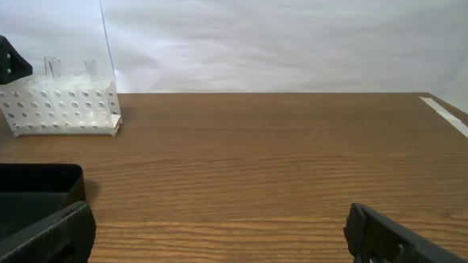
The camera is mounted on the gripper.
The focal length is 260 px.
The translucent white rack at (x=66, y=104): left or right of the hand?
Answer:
Left.
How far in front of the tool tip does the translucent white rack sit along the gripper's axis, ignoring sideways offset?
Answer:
About 298 mm.
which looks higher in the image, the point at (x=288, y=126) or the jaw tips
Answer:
The point at (x=288, y=126).
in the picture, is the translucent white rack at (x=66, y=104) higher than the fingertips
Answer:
Yes.
